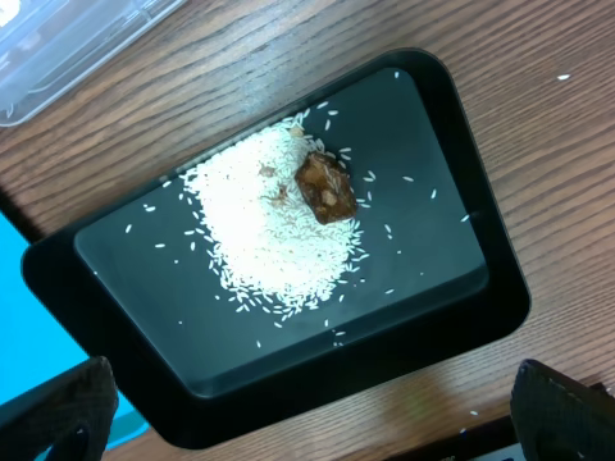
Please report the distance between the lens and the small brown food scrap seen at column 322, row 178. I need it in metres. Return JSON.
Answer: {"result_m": 0.242}
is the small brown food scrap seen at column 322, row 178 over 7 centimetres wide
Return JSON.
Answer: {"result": false}
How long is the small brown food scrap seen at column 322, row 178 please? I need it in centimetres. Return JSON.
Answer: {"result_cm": 4.3}
